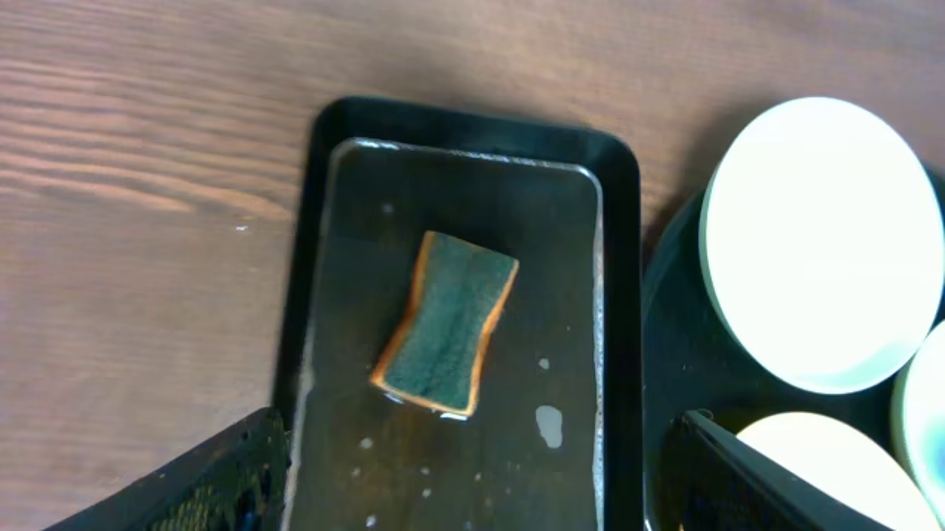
I need the 3D location of the sponge in the camera's coordinate frame (x right, y down, z forward). What is it in cm?
(-2.4, 5.3, 24.5)

